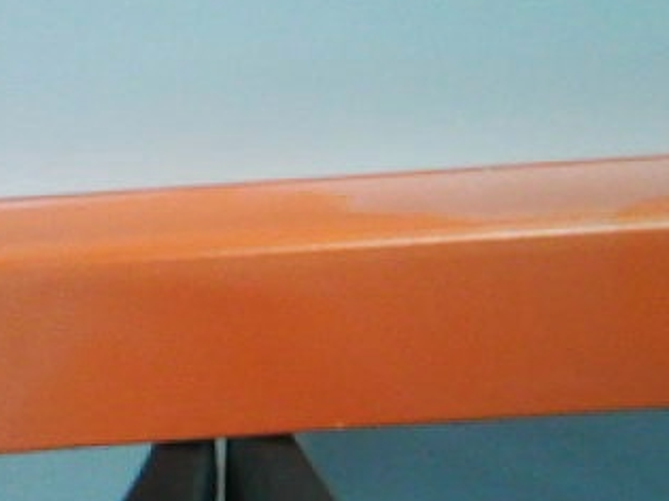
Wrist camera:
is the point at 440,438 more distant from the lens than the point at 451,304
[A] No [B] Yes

B

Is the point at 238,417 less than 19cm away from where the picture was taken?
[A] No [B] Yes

B

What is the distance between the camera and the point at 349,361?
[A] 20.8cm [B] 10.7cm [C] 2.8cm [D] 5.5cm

B

